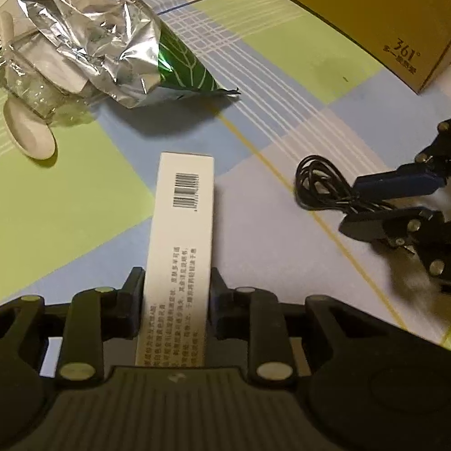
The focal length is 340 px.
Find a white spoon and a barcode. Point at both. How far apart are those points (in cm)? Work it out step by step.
White spoon: at (30, 132), depth ≈ 22.1 cm
Barcode: at (186, 191), depth ≈ 15.2 cm
Offset across the image ≈ 11.6 cm
Depth offset = 22.1 - 15.2 = 6.9 cm
Distance = √(offset across the image² + depth offset²) = √(11.6² + 6.9²) = 13.5 cm
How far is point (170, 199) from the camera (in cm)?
15.0
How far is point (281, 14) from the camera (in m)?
0.291
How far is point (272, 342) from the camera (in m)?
0.071
